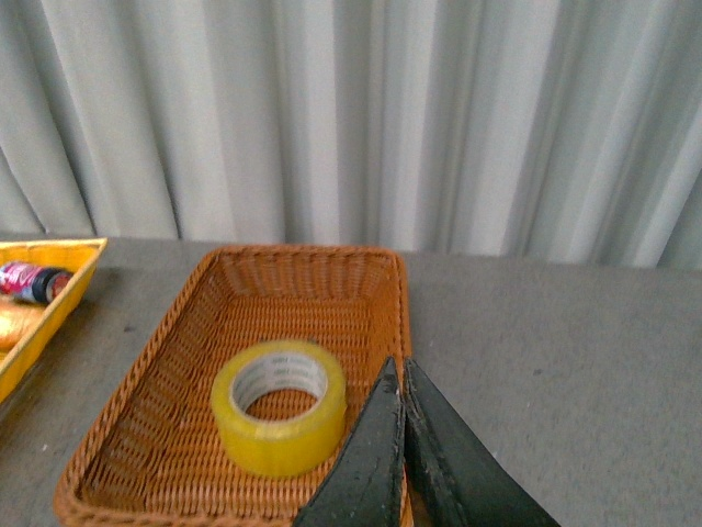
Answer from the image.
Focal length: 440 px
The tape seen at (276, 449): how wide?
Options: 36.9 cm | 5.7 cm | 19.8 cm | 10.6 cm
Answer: 10.6 cm
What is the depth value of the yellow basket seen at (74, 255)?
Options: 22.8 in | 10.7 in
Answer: 22.8 in
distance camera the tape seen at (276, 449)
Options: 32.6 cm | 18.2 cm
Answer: 32.6 cm
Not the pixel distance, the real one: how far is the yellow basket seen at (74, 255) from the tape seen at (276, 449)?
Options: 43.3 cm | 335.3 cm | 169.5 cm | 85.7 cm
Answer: 43.3 cm
